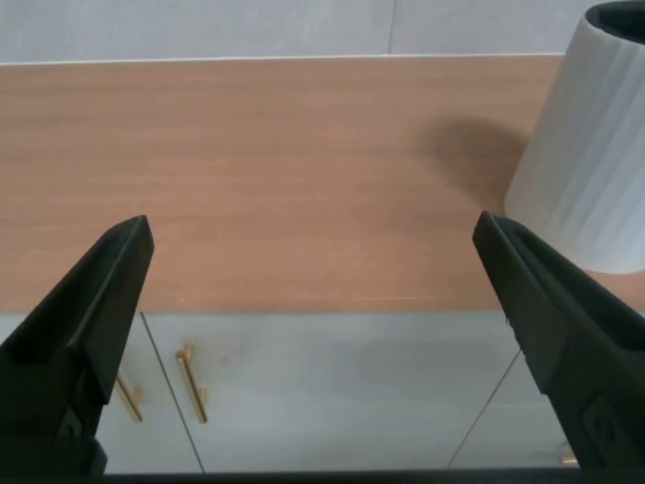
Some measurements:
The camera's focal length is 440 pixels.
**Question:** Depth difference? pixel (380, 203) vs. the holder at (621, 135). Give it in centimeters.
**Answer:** 14.7 centimetres.

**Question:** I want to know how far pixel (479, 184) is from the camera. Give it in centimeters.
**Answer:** 54.8 centimetres.

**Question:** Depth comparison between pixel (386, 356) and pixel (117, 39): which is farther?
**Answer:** Pixel (117, 39).

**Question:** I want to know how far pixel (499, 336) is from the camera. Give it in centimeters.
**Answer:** 48.1 centimetres.

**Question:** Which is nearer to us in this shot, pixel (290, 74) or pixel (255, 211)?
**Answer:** Pixel (255, 211).

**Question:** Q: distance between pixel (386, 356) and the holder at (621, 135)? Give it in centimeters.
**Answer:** 29.3 centimetres.

